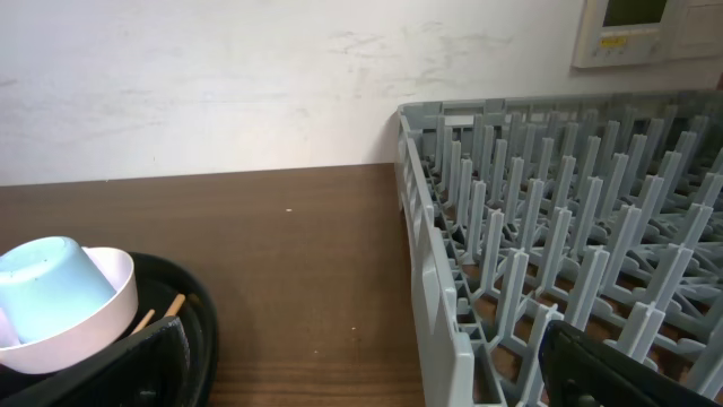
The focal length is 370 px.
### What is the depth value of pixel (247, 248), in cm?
44.0 centimetres

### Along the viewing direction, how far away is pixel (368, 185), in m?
0.573 metres

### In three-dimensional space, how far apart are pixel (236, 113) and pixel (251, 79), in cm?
6.2 centimetres

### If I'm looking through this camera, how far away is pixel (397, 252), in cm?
41.8 centimetres

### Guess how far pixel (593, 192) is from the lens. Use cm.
34.8 centimetres

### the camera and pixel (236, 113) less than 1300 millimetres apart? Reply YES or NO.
YES

